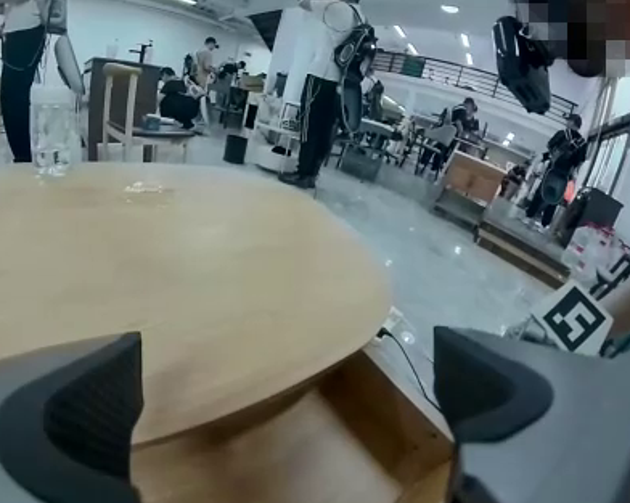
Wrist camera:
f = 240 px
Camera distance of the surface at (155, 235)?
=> 25 cm
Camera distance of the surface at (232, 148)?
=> 215 cm
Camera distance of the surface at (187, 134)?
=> 96 cm
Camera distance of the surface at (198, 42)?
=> 344 cm
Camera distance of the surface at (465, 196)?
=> 261 cm
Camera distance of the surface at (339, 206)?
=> 197 cm
